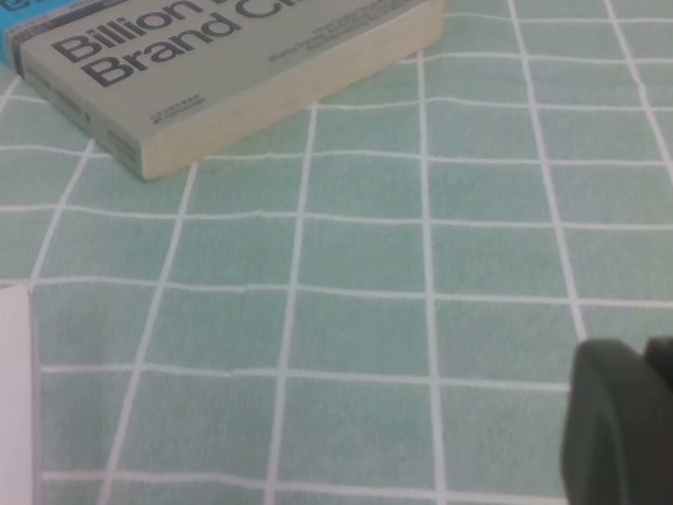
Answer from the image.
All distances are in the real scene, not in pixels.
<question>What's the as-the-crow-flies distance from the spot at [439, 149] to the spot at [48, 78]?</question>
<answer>~179mm.</answer>
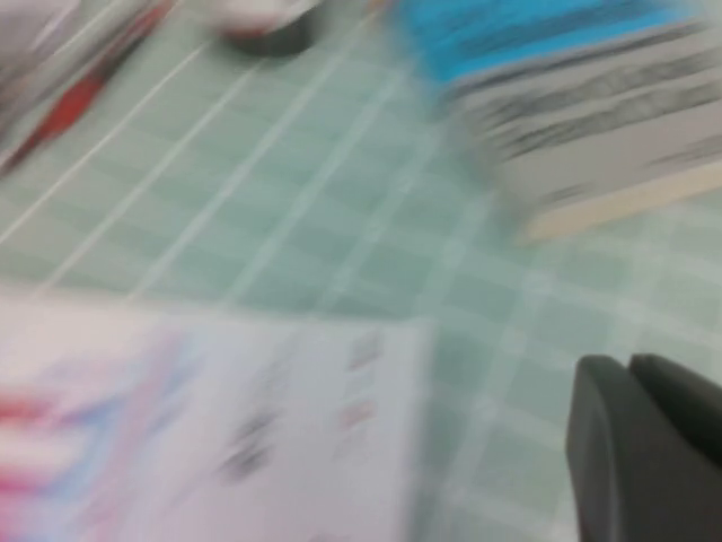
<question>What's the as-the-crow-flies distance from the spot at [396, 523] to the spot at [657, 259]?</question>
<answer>~203mm.</answer>
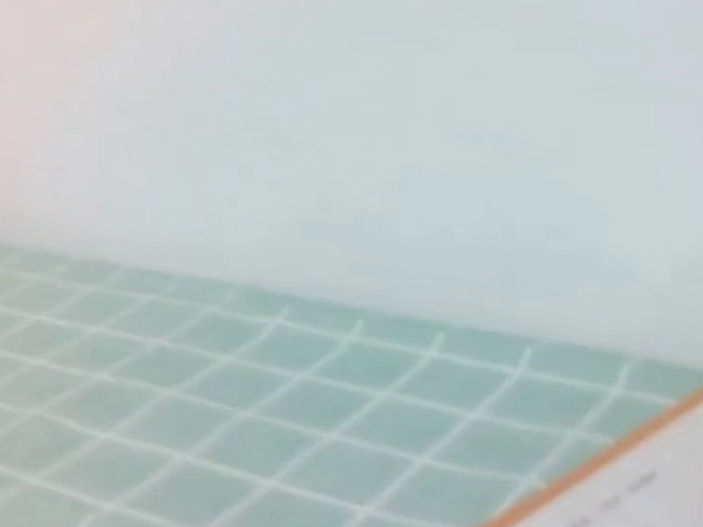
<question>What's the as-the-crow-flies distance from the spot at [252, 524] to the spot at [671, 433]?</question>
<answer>~166mm.</answer>
